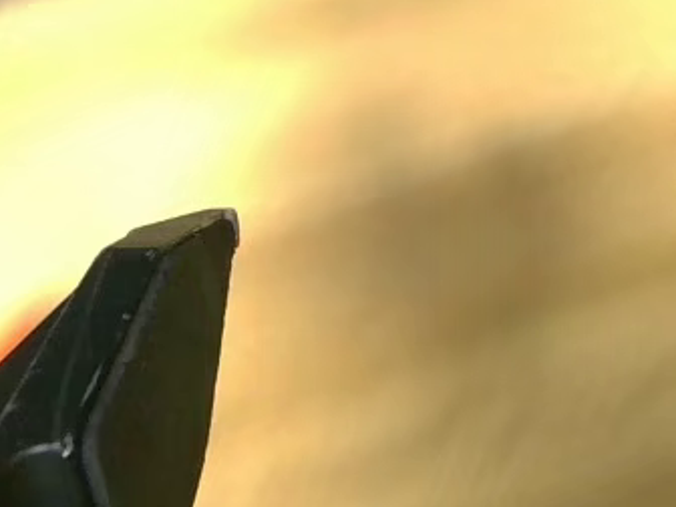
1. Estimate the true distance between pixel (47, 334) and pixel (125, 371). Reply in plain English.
That's roughly 9 mm.
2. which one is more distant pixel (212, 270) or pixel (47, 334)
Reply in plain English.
Pixel (212, 270) is the farther one.
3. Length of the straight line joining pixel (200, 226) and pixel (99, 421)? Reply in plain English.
They're about 32 mm apart.
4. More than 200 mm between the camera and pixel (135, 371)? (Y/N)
N
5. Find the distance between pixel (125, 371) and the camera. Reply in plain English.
I'd estimate 71 mm.
